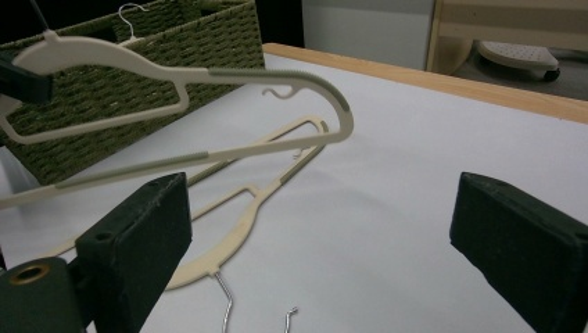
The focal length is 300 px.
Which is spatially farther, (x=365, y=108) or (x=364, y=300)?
(x=365, y=108)

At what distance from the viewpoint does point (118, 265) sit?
6.1cm

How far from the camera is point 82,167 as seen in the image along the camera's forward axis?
1.258ft

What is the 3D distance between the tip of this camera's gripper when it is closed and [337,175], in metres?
0.206

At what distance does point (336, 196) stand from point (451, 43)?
5.161 ft

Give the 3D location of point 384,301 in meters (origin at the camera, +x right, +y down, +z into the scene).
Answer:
(0.064, 0.095, 0.209)

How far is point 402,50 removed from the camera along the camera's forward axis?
1.476 metres

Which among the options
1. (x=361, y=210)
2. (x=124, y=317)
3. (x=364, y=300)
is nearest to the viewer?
(x=124, y=317)

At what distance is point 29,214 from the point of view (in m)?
0.333

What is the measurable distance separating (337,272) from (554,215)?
18.5 centimetres

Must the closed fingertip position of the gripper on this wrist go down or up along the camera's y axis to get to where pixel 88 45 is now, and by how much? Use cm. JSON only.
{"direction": "up", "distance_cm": 9.7}

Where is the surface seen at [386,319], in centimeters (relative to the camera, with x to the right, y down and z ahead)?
(6.2, 10.3, 20.0)

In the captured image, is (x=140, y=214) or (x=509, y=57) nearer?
(x=140, y=214)

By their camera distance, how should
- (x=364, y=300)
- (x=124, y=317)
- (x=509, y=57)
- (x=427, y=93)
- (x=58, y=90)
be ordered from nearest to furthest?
(x=124, y=317) → (x=364, y=300) → (x=58, y=90) → (x=427, y=93) → (x=509, y=57)

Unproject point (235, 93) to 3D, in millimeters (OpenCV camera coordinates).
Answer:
(-97, -120, 500)

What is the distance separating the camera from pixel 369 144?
345 millimetres

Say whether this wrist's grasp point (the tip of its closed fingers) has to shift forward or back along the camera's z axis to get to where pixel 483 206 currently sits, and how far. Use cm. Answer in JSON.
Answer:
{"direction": "back", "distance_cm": 3.8}

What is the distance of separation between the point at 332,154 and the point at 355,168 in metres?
0.035

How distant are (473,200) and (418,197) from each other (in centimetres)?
21.1

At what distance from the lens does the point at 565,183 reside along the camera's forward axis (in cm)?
26.6

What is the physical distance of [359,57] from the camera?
1.647 meters

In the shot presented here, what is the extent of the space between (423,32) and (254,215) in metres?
1.412

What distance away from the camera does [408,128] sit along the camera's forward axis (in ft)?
1.179

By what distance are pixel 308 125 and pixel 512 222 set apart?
33.8 cm

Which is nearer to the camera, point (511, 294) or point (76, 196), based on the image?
point (511, 294)

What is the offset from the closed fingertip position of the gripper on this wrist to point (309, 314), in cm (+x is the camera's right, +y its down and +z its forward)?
(0.3, 9.7, 9.8)

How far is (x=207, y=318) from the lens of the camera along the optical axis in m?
0.218
